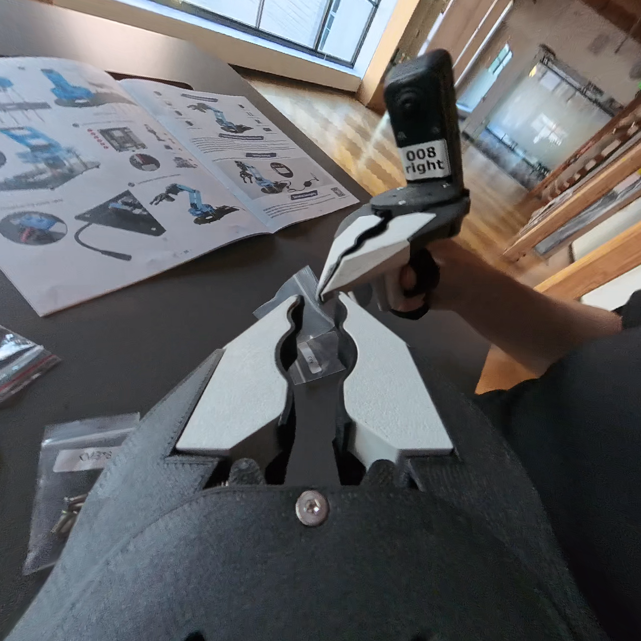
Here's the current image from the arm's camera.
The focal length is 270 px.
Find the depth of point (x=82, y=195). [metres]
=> 0.225
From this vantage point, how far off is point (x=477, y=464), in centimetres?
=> 6.1
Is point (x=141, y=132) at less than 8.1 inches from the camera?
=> No
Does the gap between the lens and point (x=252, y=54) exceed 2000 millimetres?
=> Yes
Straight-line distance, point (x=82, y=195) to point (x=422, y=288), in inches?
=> 11.4
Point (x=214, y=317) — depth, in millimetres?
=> 218
